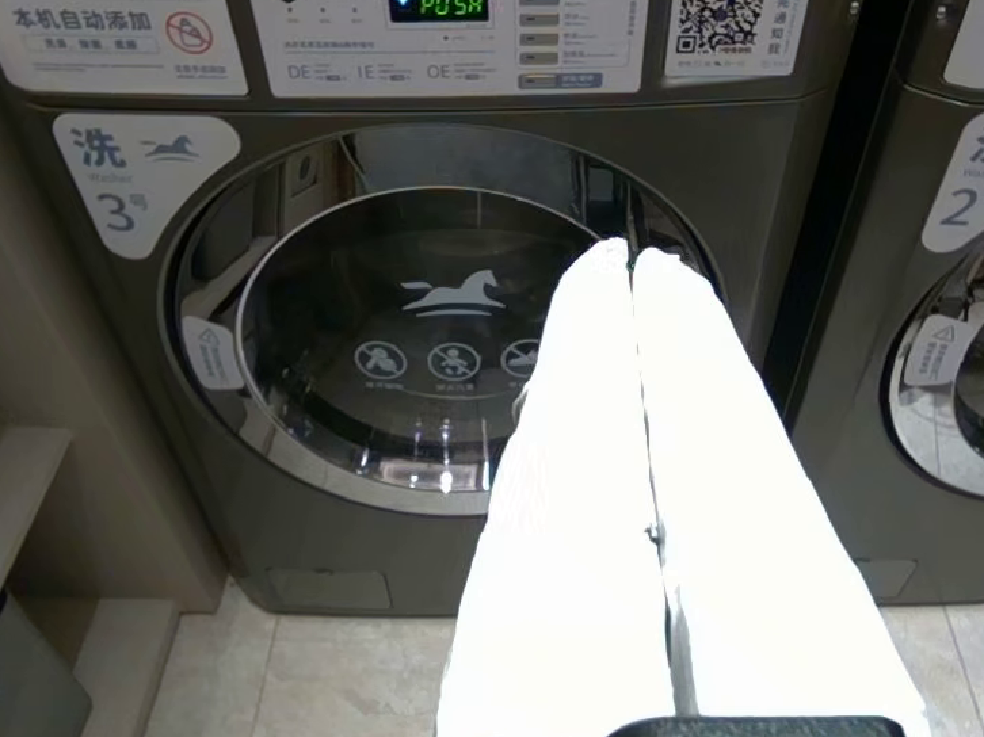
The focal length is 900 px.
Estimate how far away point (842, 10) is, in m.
0.67
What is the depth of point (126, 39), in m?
0.65
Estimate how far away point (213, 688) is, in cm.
125.1
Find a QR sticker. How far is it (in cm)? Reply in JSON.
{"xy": [738, 3], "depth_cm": 65.2}
